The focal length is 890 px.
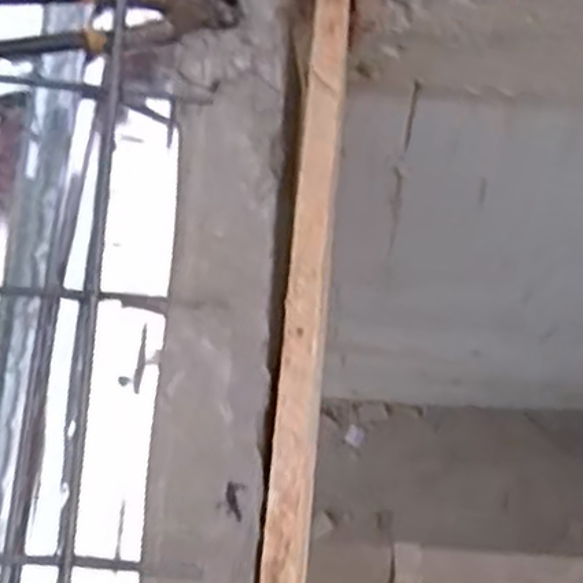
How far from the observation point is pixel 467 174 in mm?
1005

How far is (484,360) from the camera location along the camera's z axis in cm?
222.3

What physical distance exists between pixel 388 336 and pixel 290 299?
152.2cm

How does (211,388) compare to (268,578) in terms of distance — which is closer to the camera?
(268,578)

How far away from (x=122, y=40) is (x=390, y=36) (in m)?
0.226

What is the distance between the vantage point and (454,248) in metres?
1.322

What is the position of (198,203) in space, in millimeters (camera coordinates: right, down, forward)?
(-62, -59, 595)

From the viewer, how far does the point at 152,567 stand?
520 mm

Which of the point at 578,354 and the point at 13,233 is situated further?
the point at 578,354

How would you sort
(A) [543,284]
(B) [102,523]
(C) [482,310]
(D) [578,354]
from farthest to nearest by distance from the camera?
(D) [578,354]
(C) [482,310]
(A) [543,284]
(B) [102,523]

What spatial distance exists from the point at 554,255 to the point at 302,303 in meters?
0.852

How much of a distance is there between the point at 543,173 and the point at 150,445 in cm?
59.4

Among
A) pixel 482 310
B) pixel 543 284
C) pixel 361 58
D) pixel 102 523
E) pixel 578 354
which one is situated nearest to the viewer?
pixel 102 523

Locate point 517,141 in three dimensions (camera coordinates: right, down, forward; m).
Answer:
(0.234, -0.155, 0.900)

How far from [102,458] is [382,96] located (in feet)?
1.464

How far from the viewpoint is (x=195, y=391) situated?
564mm

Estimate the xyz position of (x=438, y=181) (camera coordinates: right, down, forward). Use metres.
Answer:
(0.174, -0.130, 1.037)

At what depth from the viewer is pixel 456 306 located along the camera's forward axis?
1.678 meters

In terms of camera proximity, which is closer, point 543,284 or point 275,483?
point 275,483

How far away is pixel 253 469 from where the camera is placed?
1.797 feet

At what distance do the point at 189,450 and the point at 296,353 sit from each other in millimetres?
105

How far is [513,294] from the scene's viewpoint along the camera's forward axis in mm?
1510

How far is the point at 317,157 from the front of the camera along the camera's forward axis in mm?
525
